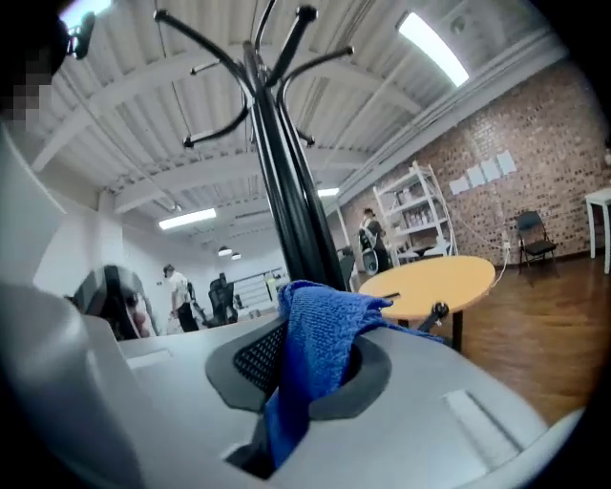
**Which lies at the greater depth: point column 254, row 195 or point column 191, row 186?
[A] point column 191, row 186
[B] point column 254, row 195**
[B] point column 254, row 195

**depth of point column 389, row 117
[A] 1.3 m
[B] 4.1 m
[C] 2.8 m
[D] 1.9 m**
[D] 1.9 m

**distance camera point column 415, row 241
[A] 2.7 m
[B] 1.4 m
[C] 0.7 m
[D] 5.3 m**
[A] 2.7 m

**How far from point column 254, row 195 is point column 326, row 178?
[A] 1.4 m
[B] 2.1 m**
[B] 2.1 m

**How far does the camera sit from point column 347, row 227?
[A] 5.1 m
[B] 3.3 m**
[A] 5.1 m

